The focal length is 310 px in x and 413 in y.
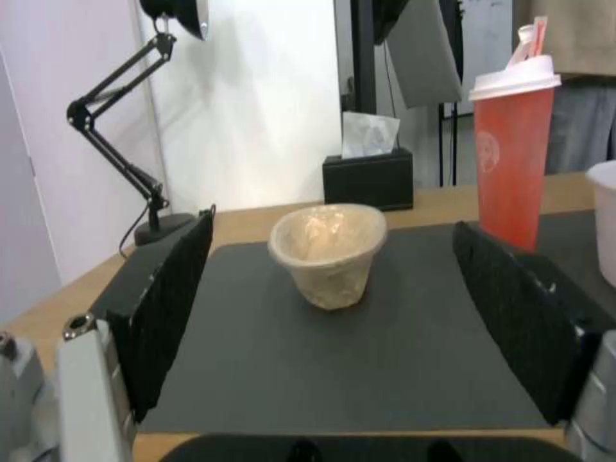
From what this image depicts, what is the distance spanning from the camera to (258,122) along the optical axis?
0.862 m

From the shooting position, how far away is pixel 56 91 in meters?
0.879

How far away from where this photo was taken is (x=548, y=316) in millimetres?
78

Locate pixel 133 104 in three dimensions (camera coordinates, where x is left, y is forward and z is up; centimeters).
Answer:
(48.4, 86.4, 26.7)

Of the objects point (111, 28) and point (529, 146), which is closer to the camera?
point (529, 146)

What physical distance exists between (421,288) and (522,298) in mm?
330

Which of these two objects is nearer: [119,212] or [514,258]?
[514,258]

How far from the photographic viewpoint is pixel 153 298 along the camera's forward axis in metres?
0.085

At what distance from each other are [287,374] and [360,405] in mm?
78

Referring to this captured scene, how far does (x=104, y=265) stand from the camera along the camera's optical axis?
0.642 metres

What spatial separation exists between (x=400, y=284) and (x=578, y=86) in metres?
1.043

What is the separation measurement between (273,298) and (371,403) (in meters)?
0.202

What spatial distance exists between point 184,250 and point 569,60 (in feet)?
4.261

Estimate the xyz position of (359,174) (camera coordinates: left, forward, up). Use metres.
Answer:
(-0.115, 0.689, 0.096)

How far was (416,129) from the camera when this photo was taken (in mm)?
2804

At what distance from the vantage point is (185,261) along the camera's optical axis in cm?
10.4

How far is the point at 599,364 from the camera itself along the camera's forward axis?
0.225ft

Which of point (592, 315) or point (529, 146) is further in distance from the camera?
point (529, 146)

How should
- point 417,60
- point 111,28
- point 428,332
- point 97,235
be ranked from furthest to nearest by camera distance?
point 417,60 → point 97,235 → point 111,28 → point 428,332

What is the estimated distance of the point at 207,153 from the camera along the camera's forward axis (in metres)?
0.899

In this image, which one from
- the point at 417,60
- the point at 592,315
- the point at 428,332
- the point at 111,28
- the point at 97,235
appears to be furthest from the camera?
the point at 417,60

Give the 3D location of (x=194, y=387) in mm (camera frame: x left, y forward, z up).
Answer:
(111, 307, -115)

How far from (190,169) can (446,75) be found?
55.41 inches
